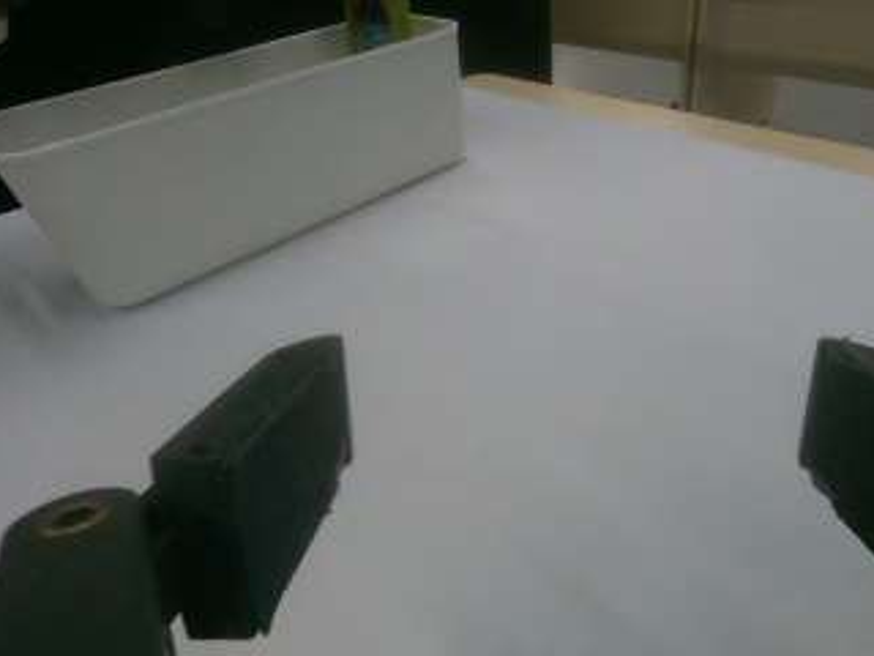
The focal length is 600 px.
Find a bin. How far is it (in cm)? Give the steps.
Position in the image: (244, 151)
Edge pixels: (35, 215), (461, 106)
Size in pixels = √((461 - 35)² + (215 - 106)²) = 440 px
Actual size ≈ 25.6 cm
Depth = focal length × actual size / size in pixels = 600 × 25.6 / 440 = 34.9 cm
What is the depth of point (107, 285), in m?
0.32
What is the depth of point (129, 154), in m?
0.29
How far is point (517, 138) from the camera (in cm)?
48.3
